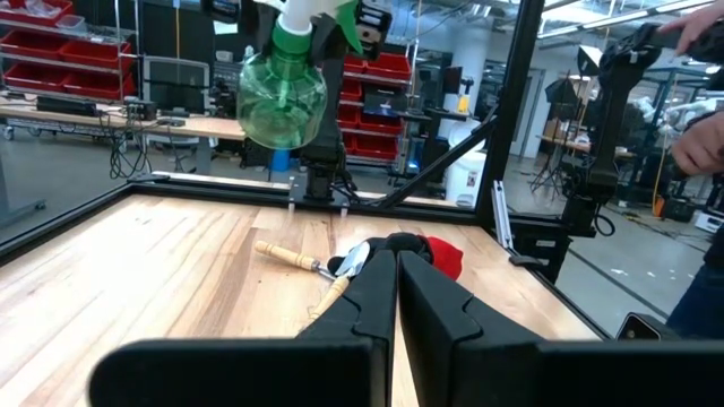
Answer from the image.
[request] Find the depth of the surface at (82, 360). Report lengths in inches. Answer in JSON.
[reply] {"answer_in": 12.3}
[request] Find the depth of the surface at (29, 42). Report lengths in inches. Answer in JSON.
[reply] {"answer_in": 168.8}
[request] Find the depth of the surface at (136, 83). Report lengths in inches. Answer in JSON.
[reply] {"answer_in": 178.6}
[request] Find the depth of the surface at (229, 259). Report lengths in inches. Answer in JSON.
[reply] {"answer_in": 20.3}
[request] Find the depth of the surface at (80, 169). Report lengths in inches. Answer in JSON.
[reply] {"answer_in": 138.7}
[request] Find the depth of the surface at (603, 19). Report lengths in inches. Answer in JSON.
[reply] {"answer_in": 192.0}
